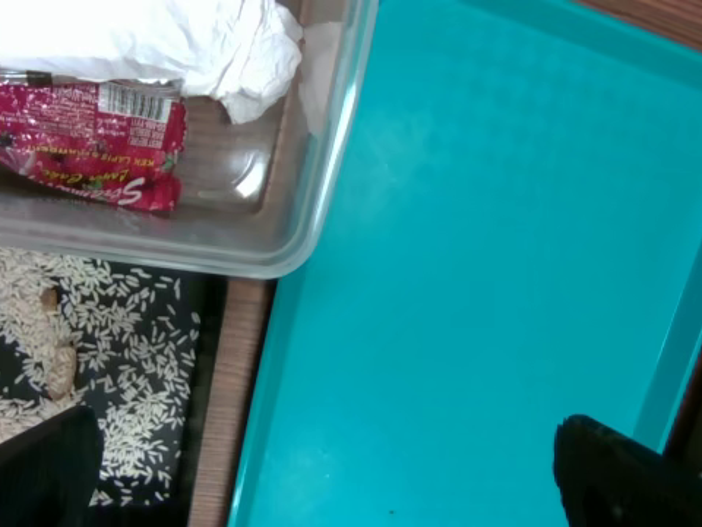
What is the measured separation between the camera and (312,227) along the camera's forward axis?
17.6 cm

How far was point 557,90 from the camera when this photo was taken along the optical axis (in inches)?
11.62

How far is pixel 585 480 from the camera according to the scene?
0.286 feet

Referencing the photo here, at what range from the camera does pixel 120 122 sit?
226 mm

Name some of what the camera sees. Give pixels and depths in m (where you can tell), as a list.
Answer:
- red wrapper [37, 125]: 0.209 m
- clear tub [300, 220]
- napkin [154, 37]: 0.211 m

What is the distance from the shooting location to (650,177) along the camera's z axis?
32.4cm

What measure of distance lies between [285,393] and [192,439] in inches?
2.41

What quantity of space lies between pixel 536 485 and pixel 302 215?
0.957ft

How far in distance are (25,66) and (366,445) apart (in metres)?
0.28

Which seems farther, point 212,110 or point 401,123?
point 401,123

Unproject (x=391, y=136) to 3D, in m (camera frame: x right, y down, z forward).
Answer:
(0.023, -0.073, 0.274)

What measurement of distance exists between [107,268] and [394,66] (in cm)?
19.2

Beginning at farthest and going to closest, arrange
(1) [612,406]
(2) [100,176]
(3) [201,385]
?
(1) [612,406]
(3) [201,385]
(2) [100,176]

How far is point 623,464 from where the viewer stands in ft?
0.25

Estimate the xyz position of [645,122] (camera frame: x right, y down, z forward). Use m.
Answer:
(0.191, -0.092, 0.315)

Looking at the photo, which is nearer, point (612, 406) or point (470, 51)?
point (470, 51)

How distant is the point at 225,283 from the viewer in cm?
26.5

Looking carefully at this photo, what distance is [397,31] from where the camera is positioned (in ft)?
0.87
